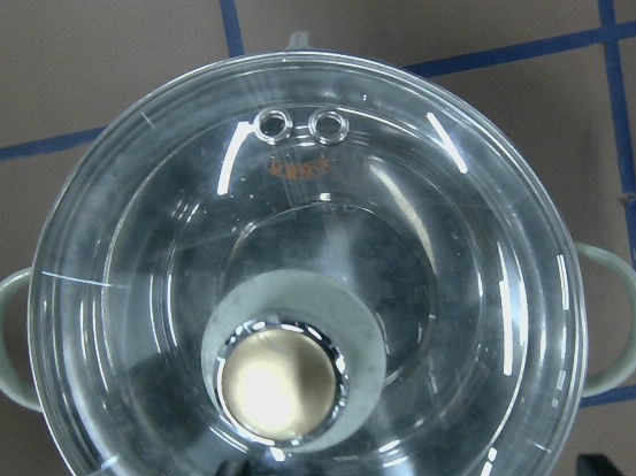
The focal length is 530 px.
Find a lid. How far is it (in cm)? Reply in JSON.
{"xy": [305, 230], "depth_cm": 32.1}
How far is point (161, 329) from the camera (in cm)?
28.5
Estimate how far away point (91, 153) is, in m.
0.225
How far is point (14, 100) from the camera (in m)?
0.355
